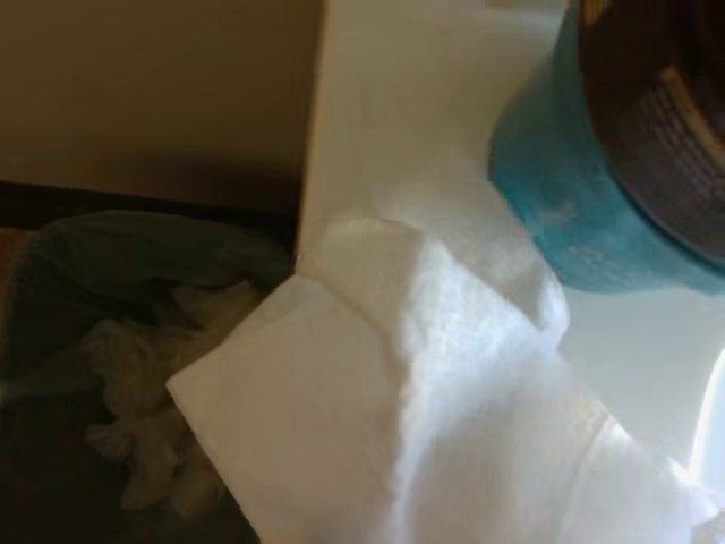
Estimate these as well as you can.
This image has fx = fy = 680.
distance from camera to the point at (x=8, y=164)? Use a full sentence. From where the picture was taken, the point at (x=8, y=164) is about 78.2 centimetres away.
Quick one: the point at (x=197, y=317) or the point at (x=56, y=248), which is farther out from the camera? Use a full sentence. When the point at (x=56, y=248) and the point at (x=197, y=317) are compared by camera distance, the farther is the point at (x=197, y=317).
Along the viewing direction, how far away is the point at (x=163, y=507)? Use a full sentence. Looking through the camera, the point at (x=163, y=507) is about 81.5 centimetres away.
Identify the one closer to the camera: the point at (x=257, y=239) or the point at (x=227, y=503). Use a full sentence. Of the point at (x=257, y=239) and the point at (x=227, y=503), the shallower in depth is the point at (x=257, y=239).
Range to the point at (x=19, y=431)? Use a full sentence. The point at (x=19, y=431) appears at a camera distance of 62.6 centimetres.
Give me the direct distance from the point at (x=8, y=164) to the point at (x=56, y=248). Use a full sentence. The 3D distance between the point at (x=8, y=164) and the point at (x=56, y=248) comes to 23.7 centimetres.
Quick check: how far is the point at (x=197, y=317) from the point at (x=19, y=431)? Use a full sentence. In the real scene, the point at (x=197, y=317) and the point at (x=19, y=431) are separated by 23.9 centimetres, point to point.
